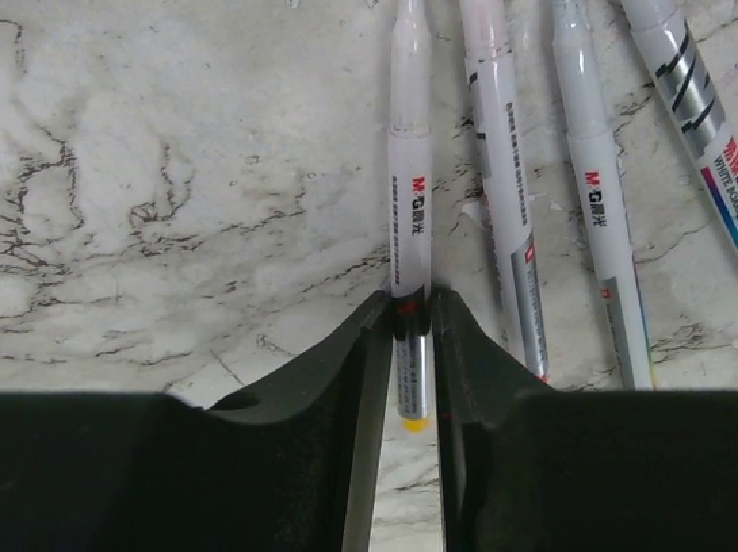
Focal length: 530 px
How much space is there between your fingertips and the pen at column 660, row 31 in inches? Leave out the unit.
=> 3.5
